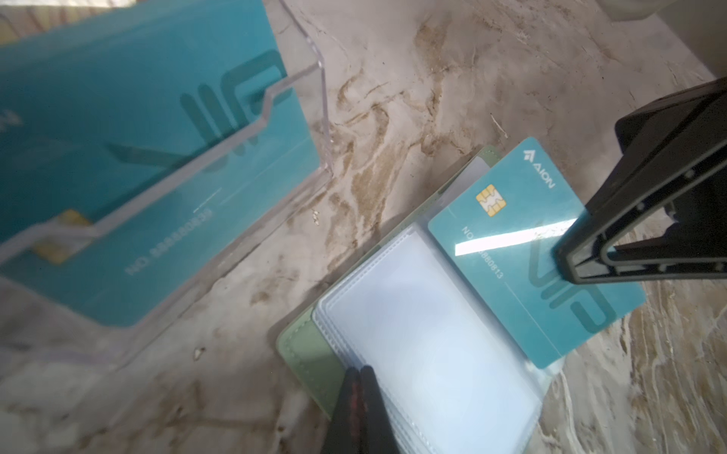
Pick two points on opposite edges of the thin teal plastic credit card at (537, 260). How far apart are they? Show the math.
True size ≈ 8.1 cm
Opposite edges: (478, 179), (592, 335)
Size in pixels = √((592 − 478)² + (335 − 179)²) = 193 px
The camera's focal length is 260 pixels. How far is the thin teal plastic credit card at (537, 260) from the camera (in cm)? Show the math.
Depth = focal length × true size / size in pixels = 260 × 8.1 / 193 = 10.9 cm
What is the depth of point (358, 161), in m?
0.130
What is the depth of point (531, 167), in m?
0.106
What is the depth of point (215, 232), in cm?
8.6
